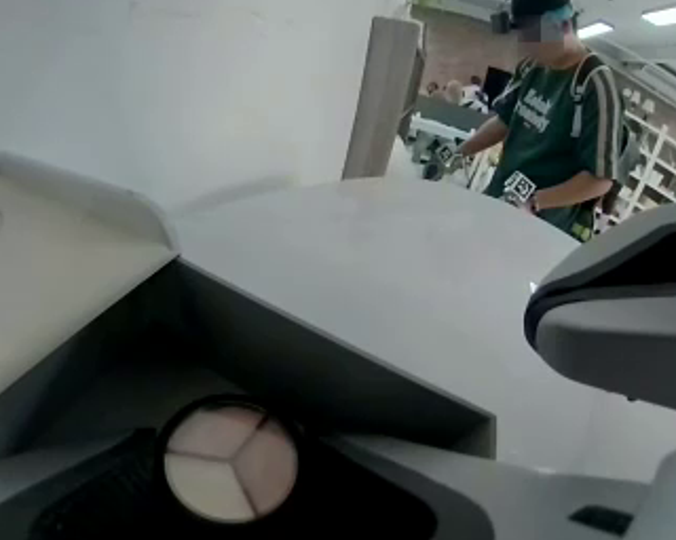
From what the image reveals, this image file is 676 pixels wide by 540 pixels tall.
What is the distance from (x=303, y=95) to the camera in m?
0.52

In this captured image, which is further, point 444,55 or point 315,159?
point 444,55

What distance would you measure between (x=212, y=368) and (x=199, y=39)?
0.939 feet

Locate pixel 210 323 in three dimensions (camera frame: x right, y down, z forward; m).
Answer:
(-0.047, 0.021, 0.113)

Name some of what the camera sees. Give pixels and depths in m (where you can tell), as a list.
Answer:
- round compact (233,460): 0.087 m
- person (554,127)

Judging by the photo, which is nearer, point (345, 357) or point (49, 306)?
point (49, 306)

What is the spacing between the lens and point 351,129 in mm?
984

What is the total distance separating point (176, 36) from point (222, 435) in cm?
29.2

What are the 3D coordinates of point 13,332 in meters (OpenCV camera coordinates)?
(-0.080, 0.016, 0.052)

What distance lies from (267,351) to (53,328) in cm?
7.0

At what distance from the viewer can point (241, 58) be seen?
12.21 inches

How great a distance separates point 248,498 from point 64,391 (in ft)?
0.25

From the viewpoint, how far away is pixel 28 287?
0.06m

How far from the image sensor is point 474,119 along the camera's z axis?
347.7 centimetres

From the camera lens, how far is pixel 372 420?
0.11 meters

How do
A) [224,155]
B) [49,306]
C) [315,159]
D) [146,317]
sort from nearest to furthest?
[49,306] < [146,317] < [224,155] < [315,159]

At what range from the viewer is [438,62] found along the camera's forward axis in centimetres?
491.2

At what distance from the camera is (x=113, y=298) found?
7.5cm
